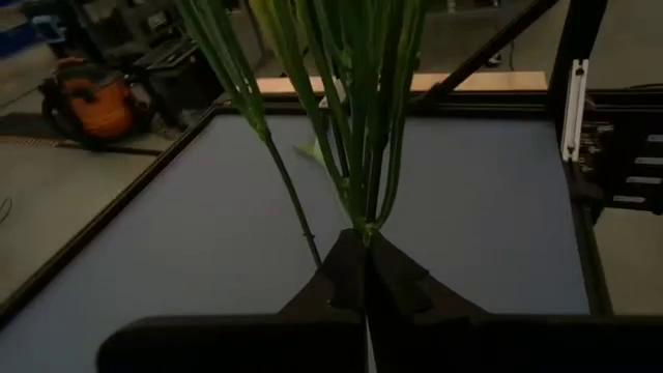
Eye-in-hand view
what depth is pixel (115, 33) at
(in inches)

137.6 in.

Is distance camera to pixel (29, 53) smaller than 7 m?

Yes

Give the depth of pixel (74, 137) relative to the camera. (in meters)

2.826 m from the camera.

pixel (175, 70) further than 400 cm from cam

No

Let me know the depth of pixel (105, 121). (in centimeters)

Close to 275.8 cm.

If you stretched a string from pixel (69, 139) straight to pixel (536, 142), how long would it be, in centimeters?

It's about 356.1 cm.

